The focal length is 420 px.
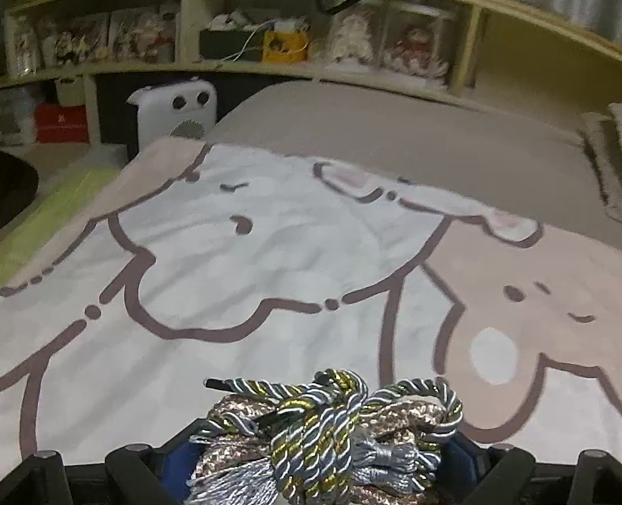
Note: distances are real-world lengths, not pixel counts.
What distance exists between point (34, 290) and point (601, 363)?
0.506m

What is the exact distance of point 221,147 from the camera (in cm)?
54.0

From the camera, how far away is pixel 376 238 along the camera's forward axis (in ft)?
1.402

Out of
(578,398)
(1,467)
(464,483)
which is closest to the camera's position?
(464,483)

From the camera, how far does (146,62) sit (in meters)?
1.046

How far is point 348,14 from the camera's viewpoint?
37.43 inches

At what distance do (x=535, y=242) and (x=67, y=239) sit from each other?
0.514 meters

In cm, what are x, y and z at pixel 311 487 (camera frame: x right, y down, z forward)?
(0.0, 6.6, 10.7)

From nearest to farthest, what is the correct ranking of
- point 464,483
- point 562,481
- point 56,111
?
point 562,481, point 464,483, point 56,111

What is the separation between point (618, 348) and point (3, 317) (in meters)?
0.557

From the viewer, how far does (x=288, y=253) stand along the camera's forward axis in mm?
389

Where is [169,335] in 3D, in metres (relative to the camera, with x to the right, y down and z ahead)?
(-0.101, 0.056, 0.287)

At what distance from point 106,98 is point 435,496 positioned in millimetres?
1328

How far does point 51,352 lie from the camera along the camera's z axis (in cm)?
25.4

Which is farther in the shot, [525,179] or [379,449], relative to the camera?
[525,179]

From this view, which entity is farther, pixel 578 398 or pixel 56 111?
pixel 56 111

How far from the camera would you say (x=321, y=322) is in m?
0.322

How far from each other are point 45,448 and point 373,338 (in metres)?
0.243

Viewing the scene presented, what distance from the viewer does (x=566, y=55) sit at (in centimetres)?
98.4

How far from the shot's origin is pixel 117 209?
41.4 centimetres

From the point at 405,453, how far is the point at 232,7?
132.2 cm

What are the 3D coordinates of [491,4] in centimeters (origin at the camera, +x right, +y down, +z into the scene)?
(38.9, -58.1, 77.8)

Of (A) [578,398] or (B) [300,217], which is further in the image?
(B) [300,217]
